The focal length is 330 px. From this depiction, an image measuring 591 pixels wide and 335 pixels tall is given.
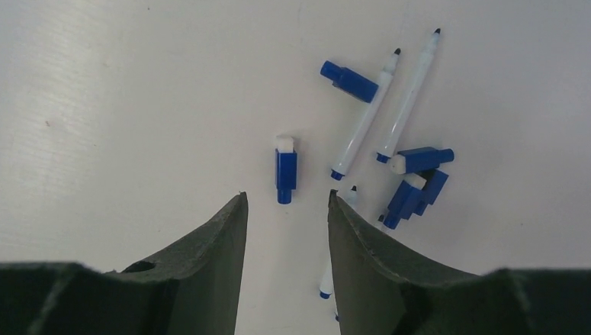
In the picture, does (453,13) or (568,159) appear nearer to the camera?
(453,13)

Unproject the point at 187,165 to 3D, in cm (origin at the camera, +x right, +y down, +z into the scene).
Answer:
(-6.5, -0.1, 19.8)

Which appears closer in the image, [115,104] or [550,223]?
[115,104]

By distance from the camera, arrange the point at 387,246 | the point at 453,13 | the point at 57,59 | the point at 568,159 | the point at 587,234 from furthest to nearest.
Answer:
the point at 587,234 > the point at 568,159 > the point at 453,13 > the point at 57,59 > the point at 387,246

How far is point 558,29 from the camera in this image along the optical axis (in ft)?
0.693

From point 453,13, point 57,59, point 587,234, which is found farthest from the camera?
point 587,234

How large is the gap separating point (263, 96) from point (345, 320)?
13.2cm

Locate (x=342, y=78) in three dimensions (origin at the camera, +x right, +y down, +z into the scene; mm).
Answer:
(27, -51, 188)

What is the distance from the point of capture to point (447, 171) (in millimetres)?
228

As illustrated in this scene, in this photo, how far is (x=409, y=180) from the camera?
219mm

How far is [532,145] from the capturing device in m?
0.234

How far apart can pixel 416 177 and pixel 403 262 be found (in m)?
0.150

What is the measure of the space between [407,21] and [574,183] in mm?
185

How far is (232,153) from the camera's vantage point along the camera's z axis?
0.658 feet

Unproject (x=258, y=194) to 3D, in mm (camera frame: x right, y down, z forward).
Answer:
(-24, 18, 211)

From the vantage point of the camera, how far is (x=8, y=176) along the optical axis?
0.184 metres

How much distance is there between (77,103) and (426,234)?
24.1 cm

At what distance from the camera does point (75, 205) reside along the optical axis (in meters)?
0.194

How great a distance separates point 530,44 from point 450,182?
102 mm

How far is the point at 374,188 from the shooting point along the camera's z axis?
8.77 inches

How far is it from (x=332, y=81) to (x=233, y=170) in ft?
0.265

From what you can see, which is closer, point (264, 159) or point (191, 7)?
point (191, 7)

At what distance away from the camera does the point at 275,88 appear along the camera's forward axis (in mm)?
193
